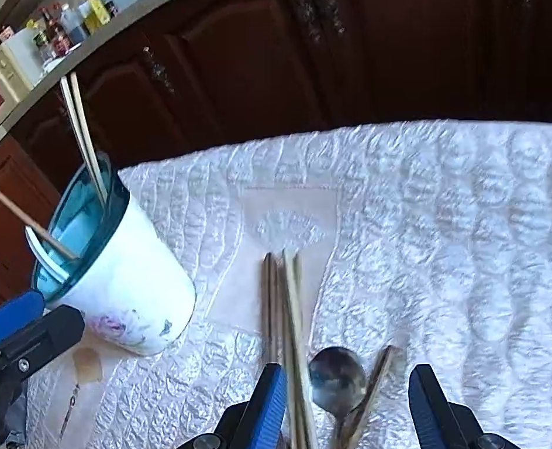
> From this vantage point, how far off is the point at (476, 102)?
68.5 cm.
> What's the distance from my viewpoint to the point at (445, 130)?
24.7 cm.
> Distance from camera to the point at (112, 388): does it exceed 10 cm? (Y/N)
Y.
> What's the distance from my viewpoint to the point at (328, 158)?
29.1 cm.
